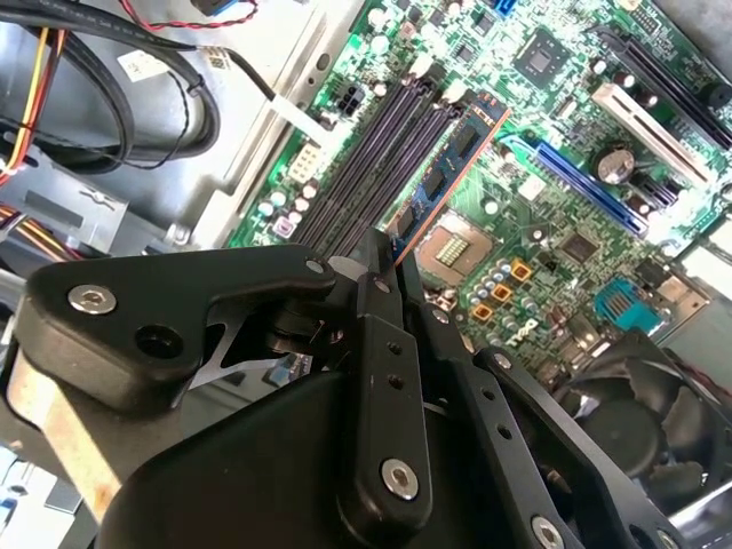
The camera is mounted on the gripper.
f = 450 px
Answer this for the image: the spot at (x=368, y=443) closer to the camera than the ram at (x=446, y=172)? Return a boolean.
true

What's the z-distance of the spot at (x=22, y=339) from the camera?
roughly 6.5 cm

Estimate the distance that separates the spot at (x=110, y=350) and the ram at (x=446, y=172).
roughly 10.2 cm

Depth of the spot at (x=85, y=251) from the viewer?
roughly 27.3 cm

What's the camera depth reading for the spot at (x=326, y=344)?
roughly 10.9 cm

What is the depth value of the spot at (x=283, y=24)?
roughly 23.5 cm

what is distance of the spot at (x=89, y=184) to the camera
roughly 21.2 cm

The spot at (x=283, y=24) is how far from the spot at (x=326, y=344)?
roughly 19.7 cm

